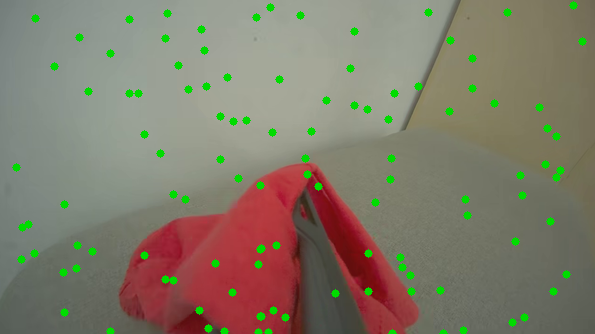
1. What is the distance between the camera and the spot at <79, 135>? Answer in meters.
0.329 m.
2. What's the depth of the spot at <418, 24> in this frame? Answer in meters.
0.664 m.
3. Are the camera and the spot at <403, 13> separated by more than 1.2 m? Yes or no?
No.
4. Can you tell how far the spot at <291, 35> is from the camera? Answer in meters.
0.468 m.
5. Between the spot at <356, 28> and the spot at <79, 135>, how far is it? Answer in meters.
0.573 m.
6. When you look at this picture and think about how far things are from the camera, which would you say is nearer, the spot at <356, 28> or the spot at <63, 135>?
The spot at <63, 135>.
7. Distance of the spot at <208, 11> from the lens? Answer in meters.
0.363 m.
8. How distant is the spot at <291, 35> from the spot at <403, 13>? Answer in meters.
0.348 m.
